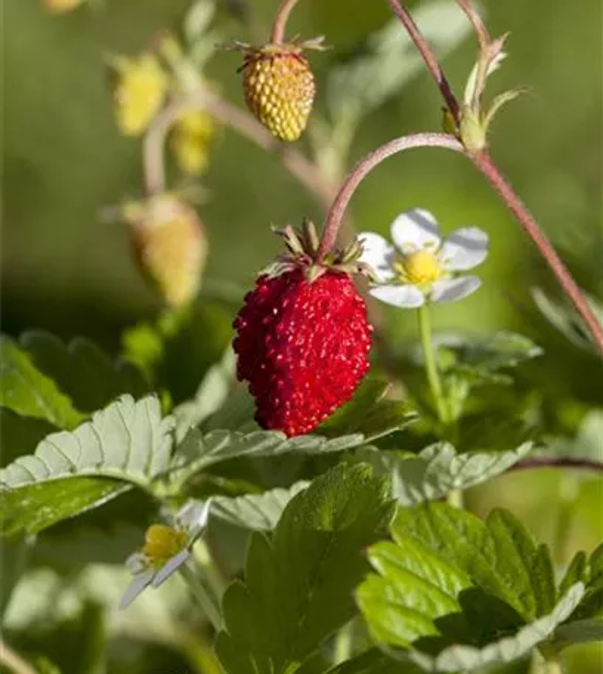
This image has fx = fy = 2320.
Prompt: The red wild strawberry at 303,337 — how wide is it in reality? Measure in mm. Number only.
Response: 13

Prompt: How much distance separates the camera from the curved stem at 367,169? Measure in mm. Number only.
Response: 207

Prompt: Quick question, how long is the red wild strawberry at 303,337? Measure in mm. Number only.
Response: 20

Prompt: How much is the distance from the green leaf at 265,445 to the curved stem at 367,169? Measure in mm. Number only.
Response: 26

